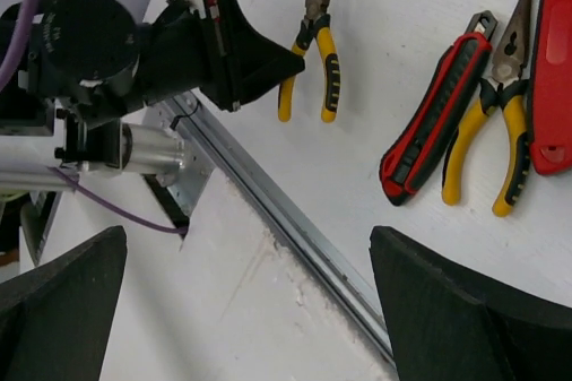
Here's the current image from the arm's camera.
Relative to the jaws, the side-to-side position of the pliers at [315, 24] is 6cm right.
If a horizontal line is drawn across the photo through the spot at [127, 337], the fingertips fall above it.
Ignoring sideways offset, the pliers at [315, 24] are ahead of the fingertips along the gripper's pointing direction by 28cm.
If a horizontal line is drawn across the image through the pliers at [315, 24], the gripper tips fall below it.
